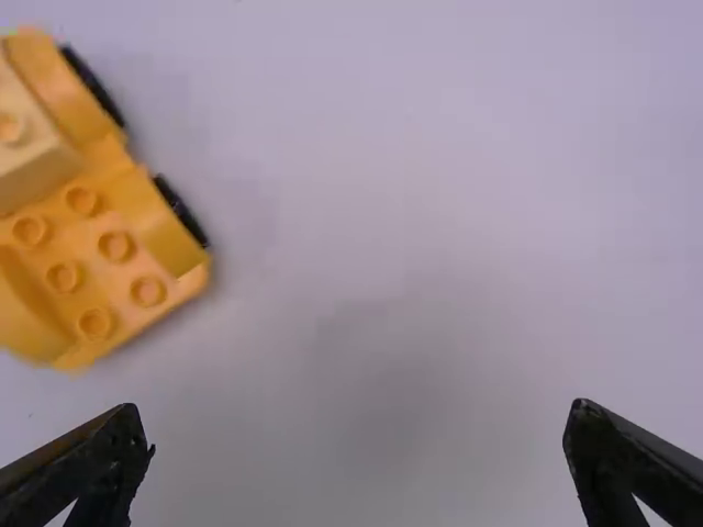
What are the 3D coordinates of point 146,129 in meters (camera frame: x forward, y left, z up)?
(0.151, 0.073, 0.049)

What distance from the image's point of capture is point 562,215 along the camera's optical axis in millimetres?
173

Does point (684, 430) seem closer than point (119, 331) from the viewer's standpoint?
No

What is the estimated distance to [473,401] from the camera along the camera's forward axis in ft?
0.53

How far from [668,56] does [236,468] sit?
245mm

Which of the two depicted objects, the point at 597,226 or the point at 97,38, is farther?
the point at 597,226

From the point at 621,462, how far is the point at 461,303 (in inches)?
3.57

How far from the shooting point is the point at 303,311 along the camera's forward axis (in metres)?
0.15

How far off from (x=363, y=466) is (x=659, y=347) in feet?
0.43

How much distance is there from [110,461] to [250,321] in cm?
7.1

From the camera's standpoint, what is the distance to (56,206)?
0.401 ft

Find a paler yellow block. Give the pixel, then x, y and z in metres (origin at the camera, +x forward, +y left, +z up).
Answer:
(23, 143), at (0.108, 0.083, 0.032)

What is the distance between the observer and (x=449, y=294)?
163 mm

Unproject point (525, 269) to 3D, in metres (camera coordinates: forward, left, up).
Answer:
(0.169, -0.068, 0.000)

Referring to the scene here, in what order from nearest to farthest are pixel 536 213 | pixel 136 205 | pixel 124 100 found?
pixel 136 205, pixel 124 100, pixel 536 213

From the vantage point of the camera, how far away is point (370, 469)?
5.99 inches

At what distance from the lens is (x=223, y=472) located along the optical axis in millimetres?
144

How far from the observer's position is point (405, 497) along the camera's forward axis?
0.15 m
